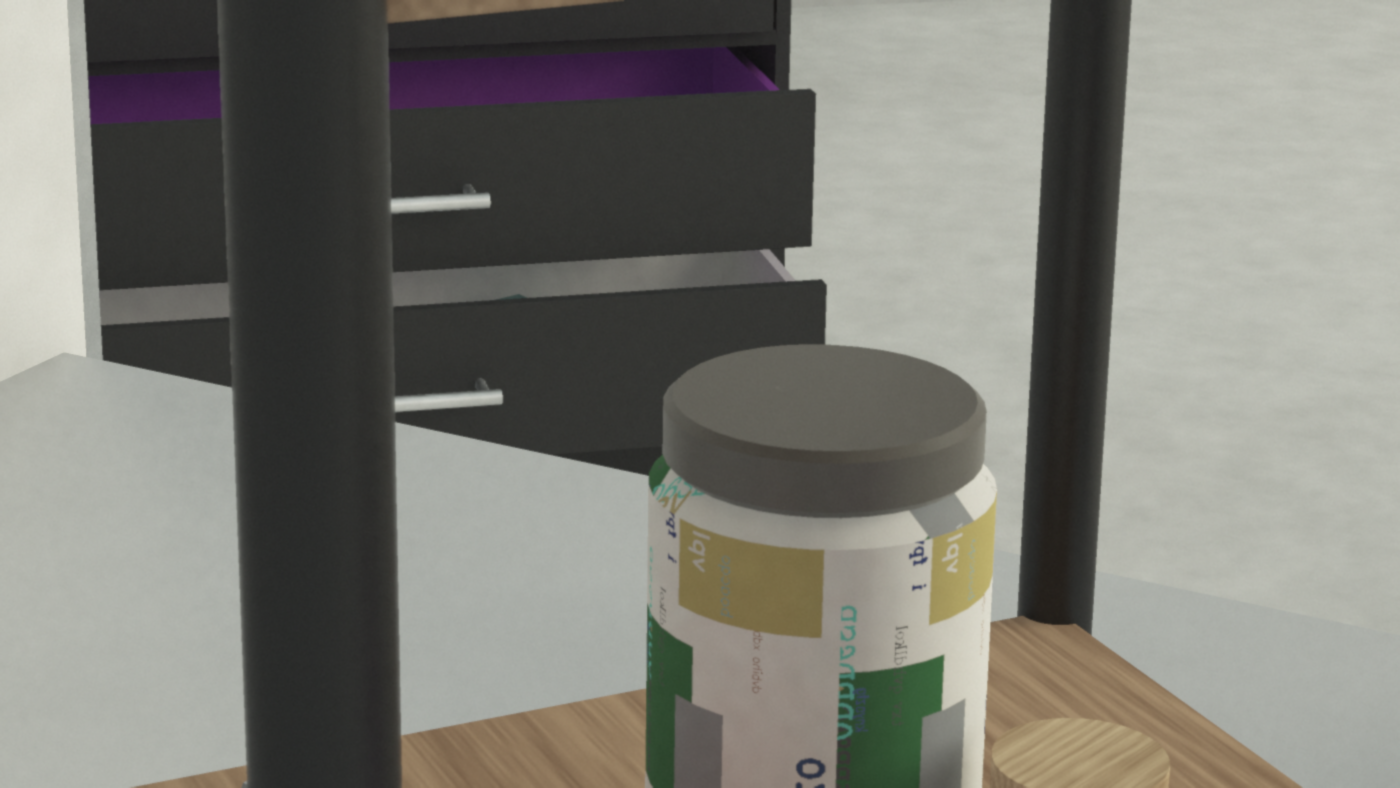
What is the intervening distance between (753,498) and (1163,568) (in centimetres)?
189.8

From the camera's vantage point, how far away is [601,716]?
82.5cm

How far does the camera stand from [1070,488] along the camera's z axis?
0.868 meters

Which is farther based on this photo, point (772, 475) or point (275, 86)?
point (772, 475)

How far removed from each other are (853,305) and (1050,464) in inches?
88.83

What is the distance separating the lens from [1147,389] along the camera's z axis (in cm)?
291.1

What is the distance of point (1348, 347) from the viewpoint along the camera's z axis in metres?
3.027

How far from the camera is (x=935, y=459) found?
669 mm

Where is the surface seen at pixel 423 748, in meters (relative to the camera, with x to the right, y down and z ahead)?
(-0.069, 0.089, 0.806)

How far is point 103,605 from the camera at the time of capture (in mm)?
922

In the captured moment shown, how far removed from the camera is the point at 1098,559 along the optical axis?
2.544 m

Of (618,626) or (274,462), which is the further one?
(618,626)

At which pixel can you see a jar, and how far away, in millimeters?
(819, 574), 666 millimeters

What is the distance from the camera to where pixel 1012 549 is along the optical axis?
256.0cm

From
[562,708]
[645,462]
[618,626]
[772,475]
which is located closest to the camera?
[772,475]

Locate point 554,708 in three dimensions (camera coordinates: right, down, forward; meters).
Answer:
(-0.038, 0.081, 0.829)

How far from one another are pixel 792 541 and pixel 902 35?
3513mm

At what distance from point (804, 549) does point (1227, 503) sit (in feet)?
6.683
